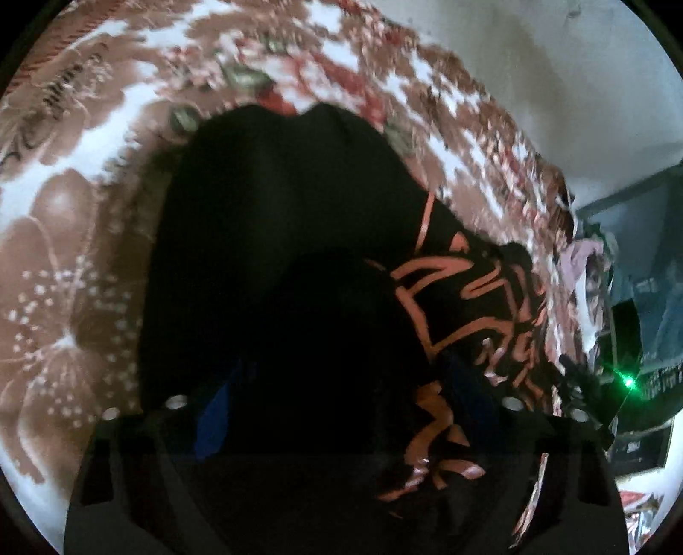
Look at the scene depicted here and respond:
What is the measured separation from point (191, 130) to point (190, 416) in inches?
7.05

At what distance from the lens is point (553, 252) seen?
75.4 cm

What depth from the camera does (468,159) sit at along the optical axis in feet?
1.440

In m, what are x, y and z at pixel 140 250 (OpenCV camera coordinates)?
(-0.114, -0.019, 0.112)

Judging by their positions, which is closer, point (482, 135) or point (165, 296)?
point (165, 296)

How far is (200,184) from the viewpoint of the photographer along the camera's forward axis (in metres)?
0.116

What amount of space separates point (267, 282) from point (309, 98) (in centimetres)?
21.7

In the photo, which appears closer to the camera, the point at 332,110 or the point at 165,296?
the point at 165,296

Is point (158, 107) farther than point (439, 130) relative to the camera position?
No

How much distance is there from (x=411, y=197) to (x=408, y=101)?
34.6 centimetres

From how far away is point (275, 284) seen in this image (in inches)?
4.80

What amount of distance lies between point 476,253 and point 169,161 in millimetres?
218

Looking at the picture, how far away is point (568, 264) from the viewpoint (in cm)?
81.4

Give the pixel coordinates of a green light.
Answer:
(628, 380)

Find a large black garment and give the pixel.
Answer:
[278,222]

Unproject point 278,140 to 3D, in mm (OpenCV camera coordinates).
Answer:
(-37, -78, 126)

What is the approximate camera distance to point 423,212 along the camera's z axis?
157 millimetres

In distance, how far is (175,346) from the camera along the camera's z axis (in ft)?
0.324

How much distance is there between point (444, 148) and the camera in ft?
1.259
